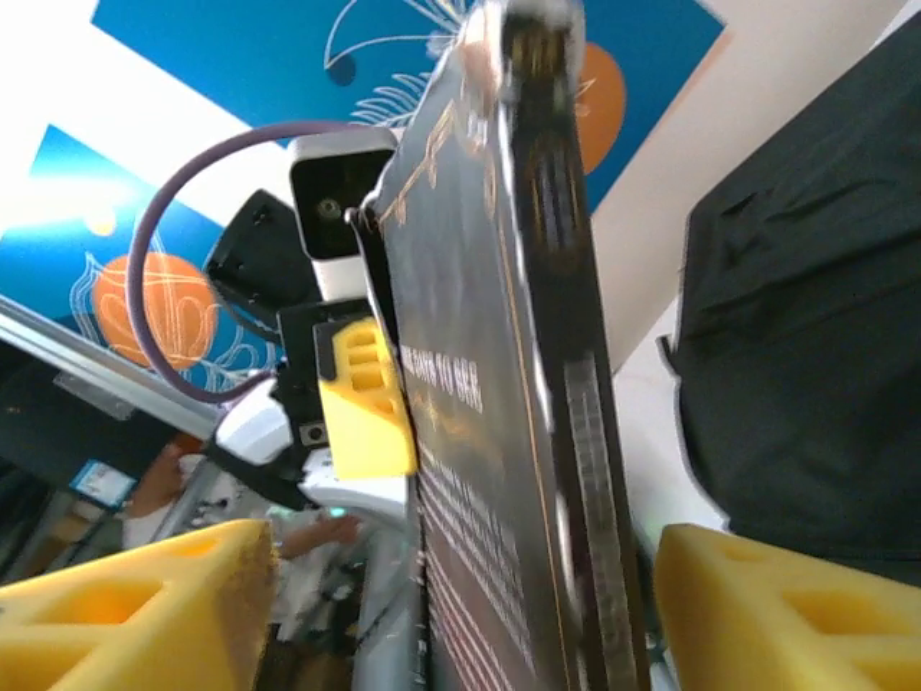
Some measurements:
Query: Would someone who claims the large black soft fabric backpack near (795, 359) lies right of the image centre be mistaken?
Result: no
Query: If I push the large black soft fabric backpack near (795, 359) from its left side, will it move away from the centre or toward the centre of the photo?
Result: away from the centre
